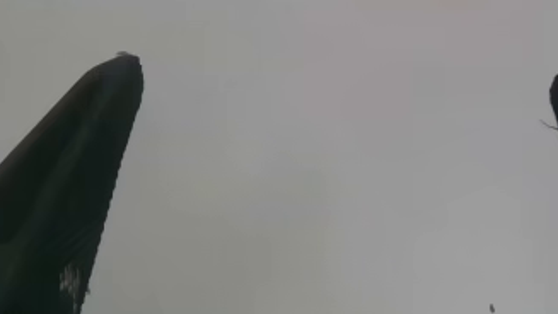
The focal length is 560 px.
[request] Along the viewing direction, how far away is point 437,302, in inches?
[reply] 10.3 inches.
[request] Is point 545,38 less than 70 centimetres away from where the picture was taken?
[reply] Yes.
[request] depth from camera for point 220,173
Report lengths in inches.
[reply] 12.7 inches.
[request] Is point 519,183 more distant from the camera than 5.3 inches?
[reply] Yes.
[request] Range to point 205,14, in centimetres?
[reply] 44.5 centimetres.
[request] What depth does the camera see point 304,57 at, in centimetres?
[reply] 40.2 centimetres.
